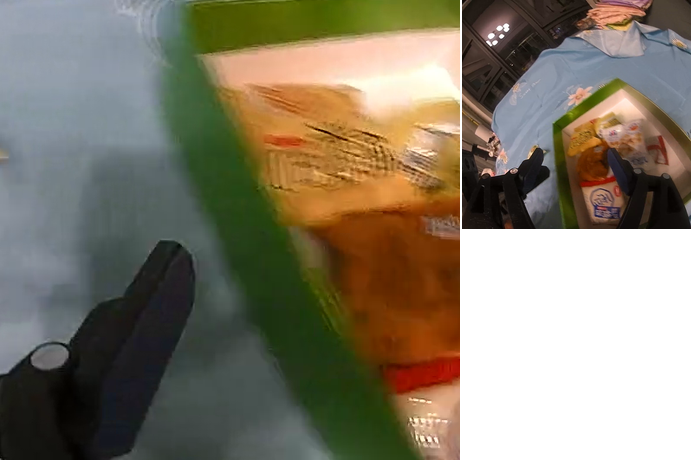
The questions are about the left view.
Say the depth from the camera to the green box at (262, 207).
17.3 centimetres
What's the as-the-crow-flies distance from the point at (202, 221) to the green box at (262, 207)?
7.0 centimetres
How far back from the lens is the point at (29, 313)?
20.4 centimetres
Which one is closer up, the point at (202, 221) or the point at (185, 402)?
the point at (185, 402)
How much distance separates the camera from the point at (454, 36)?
29.5 centimetres
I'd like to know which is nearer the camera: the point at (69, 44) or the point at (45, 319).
the point at (45, 319)
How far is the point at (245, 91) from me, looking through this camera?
23.9 centimetres
